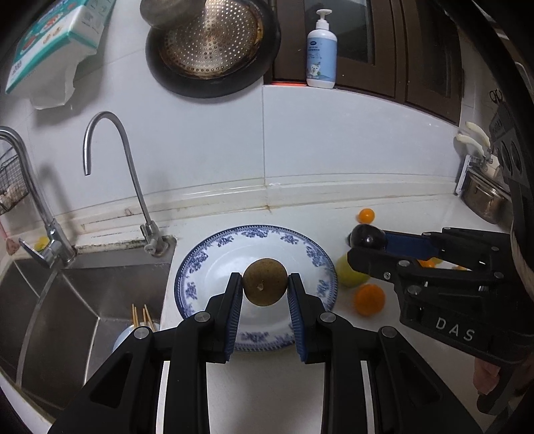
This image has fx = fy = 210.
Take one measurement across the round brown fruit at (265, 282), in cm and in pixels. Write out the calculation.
Real span ≈ 2.7 cm
Edges: (260, 259), (270, 305)
Apparent span = √((270 − 260)² + (305 − 259)²) = 47 px
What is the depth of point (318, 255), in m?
0.295
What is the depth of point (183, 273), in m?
0.269
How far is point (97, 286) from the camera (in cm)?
33.1
